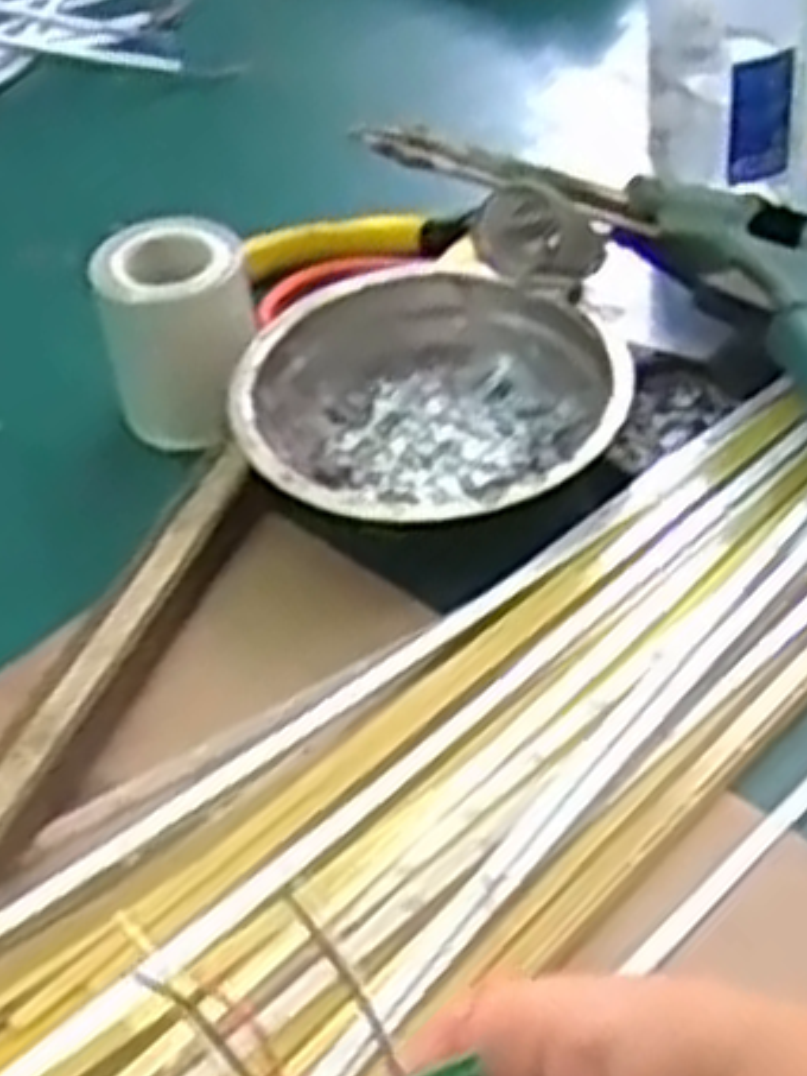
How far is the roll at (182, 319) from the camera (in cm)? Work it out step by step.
Edge pixels: (151, 219), (206, 451)
Real size ≈ 8.3 cm
Size in pixels = √((206 − 151)² + (451 − 219)²) = 238 px
Focal length ≈ 1800 px
Distance = focal length × real size / size in pixels = 1800 × 8.3 / 238 = 62.8 cm
